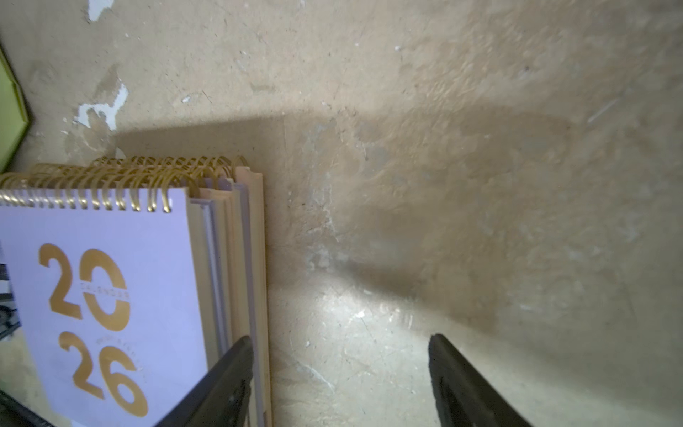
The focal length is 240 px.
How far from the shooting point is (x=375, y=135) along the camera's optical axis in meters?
0.11

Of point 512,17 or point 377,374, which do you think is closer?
point 512,17

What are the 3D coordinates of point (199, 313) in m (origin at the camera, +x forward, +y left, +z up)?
(0.093, 0.054, -0.036)

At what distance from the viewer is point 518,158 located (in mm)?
93

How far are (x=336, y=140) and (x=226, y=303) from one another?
8.6cm

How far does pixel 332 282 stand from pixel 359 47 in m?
0.11

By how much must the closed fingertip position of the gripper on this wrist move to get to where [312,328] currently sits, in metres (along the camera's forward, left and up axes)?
(0.041, 0.016, -0.011)

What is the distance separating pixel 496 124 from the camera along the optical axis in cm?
9.4

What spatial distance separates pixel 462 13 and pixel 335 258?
0.367 feet

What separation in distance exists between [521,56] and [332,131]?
3.07 inches

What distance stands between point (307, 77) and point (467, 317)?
13.0 centimetres

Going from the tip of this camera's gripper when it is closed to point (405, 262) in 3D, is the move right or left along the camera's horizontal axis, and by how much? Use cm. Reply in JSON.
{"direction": "right", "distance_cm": 3.1}

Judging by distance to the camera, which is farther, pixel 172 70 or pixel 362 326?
pixel 172 70

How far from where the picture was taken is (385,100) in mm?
107

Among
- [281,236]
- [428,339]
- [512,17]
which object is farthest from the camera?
[281,236]

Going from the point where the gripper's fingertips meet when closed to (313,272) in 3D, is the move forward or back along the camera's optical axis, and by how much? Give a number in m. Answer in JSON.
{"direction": "forward", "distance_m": 0.036}

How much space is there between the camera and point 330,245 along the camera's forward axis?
126 millimetres

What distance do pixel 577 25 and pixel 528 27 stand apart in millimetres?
14

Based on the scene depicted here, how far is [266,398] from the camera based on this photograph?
0.478 ft

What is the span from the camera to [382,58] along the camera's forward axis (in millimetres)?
105

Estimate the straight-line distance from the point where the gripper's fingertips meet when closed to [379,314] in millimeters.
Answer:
33

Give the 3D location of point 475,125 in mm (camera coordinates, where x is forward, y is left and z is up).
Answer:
(96, -55, 33)

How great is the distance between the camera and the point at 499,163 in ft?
0.31

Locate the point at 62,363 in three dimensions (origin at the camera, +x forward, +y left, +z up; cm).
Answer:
(13.8, 16.0, -8.1)

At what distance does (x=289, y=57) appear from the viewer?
4.74 inches

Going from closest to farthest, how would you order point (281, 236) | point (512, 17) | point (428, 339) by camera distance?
point (512, 17) < point (428, 339) < point (281, 236)

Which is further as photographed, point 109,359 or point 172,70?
point 172,70
